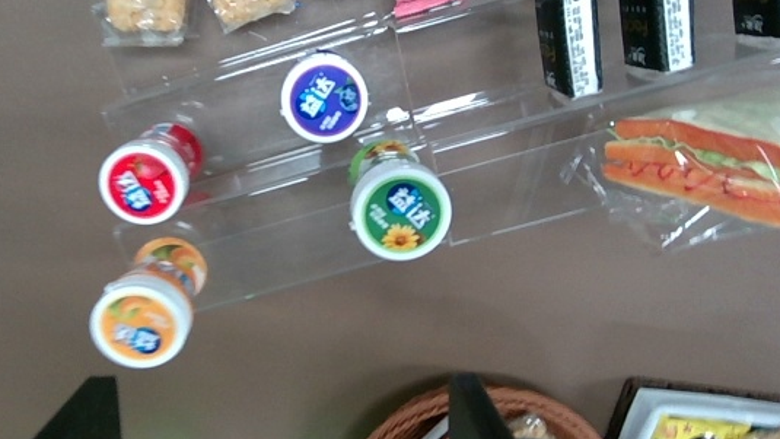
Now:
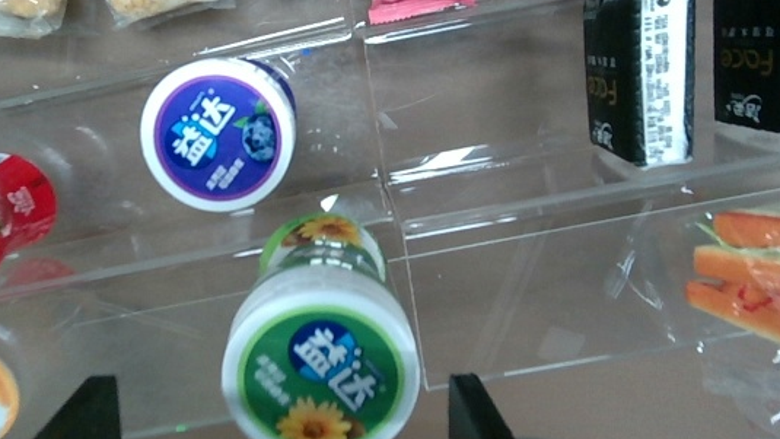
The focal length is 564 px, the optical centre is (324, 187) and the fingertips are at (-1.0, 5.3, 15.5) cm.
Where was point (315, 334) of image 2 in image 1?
[399, 190]
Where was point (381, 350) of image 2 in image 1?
[432, 197]
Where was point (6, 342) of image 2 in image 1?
[195, 236]
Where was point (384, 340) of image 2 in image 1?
[433, 192]
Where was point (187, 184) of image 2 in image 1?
[309, 128]
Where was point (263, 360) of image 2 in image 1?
[374, 206]
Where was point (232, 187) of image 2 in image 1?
[335, 127]
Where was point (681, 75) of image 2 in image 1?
[591, 40]
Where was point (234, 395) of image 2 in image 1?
[360, 227]
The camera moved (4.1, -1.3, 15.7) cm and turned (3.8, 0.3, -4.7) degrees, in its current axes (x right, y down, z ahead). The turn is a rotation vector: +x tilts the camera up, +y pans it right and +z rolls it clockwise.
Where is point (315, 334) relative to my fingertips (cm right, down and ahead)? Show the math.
Same point in image 1: (399, 190)
Lens distortion: small
Corrected for the turn = (399, 190) rotated by (-3.8, -0.3, 4.7) degrees = (394, 233)
Disparity in y = 233 - 334 = -101 px
Pixels from centre = 233 - 187 = 46 px
Depth = (focal length * move down - pixels from centre * move ahead) / disparity = (564 * (-1.3) - 46 * 15.7) / (-101) = (-733.2 - 722.2) / (-101) = -1455.4 / (-101) = 14.4 cm
Right of the camera = (x - centre x) * depth / focal length = (315 - 324) * 14.4 / 564 = -0.2 cm
Down from the camera = (y - centre y) * depth / focal length = (334 - 187) * 14.4 / 564 = 3.8 cm
Offset = (right, down, depth) - fingertips = (-0.2, 3.8, 14.4) - (-1.0, 5.3, 15.5) = (0.8, -1.5, -1.1) cm
Between the fingers? maybe
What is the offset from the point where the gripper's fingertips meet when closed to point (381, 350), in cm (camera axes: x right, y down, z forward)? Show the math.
Same point in image 1: (432, 197)
Lens distortion: small
Corrected for the turn = (432, 197) rotated by (-3.8, -0.3, 4.7) degrees = (427, 243)
Disparity in y = 243 - 350 = -107 px
Pixels from centre = 243 - 187 = 56 px
Depth = (focal length * move down - pixels from centre * move ahead) / disparity = (564 * (-1.3) - 56 * 15.7) / (-107) = (-733.2 - 879.2) / (-107) = -1612.4 / (-107) = 15.1 cm
Right of the camera = (x - centre x) * depth / focal length = (381 - 324) * 15.1 / 564 = 1.5 cm
Down from the camera = (y - centre y) * depth / focal length = (350 - 187) * 15.1 / 564 = 4.4 cm
Offset = (right, down, depth) - fingertips = (1.5, 4.4, 15.1) - (-1.0, 5.3, 15.5) = (2.5, -0.9, -0.4) cm
Between the fingers? maybe
